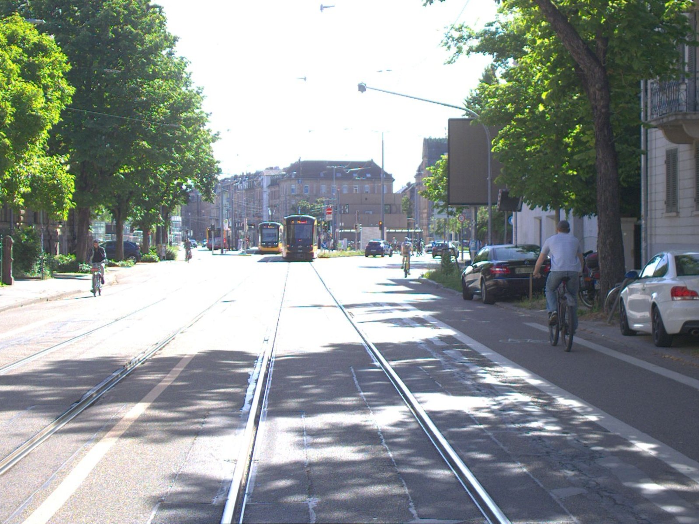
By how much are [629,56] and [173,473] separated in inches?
813

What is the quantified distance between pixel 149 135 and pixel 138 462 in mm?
60727

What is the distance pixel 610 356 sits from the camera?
20.1m

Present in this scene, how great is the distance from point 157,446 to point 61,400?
3.46m

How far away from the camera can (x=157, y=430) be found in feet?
39.1

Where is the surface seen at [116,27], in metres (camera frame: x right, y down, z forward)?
(-10.67, -10.66, 68.25)

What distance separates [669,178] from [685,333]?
21.6 metres

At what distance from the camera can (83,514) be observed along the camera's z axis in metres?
8.26

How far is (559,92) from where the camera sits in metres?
29.8

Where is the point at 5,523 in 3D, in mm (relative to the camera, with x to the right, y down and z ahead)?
(-1836, 1386, 7960)

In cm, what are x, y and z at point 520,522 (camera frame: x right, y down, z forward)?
(94, 142, 820)

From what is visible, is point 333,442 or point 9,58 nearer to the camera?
point 333,442

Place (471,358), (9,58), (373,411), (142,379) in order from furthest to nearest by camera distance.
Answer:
(9,58) → (471,358) → (142,379) → (373,411)

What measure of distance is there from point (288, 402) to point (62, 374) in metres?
3.79

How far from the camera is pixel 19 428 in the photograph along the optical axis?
12008 millimetres

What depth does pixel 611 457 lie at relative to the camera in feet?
34.4

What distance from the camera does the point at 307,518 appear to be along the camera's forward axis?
8.20 metres

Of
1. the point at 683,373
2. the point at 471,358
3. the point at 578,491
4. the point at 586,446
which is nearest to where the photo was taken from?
the point at 578,491

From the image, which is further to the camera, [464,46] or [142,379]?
[464,46]

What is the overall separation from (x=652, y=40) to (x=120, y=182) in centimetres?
4809

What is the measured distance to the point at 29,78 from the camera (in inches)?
1739

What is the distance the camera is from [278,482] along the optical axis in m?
9.43
